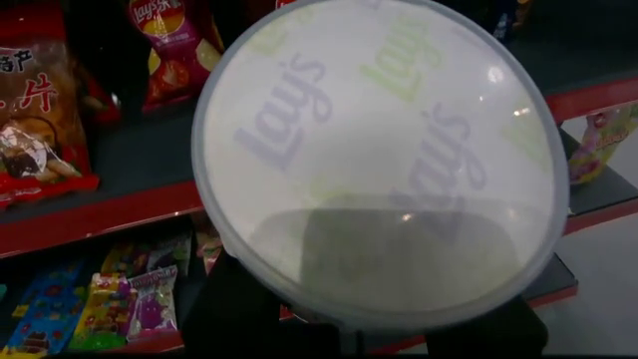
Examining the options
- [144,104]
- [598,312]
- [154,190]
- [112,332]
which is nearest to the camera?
[154,190]

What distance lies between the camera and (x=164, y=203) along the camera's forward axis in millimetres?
382

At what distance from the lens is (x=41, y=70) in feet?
1.312

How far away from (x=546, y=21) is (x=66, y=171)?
778mm

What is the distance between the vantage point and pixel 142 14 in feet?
1.457

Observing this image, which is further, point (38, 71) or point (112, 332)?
point (112, 332)

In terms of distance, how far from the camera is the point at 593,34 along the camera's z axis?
519 mm

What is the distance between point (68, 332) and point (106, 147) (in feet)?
1.736

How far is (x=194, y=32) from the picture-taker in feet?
1.472

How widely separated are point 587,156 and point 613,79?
437mm

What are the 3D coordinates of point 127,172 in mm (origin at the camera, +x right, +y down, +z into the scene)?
(-248, -18, 405)

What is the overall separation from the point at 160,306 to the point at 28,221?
0.380m

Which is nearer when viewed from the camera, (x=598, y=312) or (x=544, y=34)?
(x=544, y=34)

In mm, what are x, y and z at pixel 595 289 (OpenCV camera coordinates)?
(1015, 385, 1203)

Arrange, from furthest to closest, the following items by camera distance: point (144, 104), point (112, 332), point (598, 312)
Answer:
point (598, 312), point (112, 332), point (144, 104)

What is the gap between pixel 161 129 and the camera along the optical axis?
1.524ft

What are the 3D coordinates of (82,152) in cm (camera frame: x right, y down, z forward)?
(-30.7, -4.4, 40.6)

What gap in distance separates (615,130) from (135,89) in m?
1.025

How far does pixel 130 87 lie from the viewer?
1.751 feet

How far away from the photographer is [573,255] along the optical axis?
4.208 feet

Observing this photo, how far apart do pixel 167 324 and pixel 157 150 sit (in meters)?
0.427

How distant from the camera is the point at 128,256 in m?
0.796

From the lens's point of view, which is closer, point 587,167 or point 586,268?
point 587,167
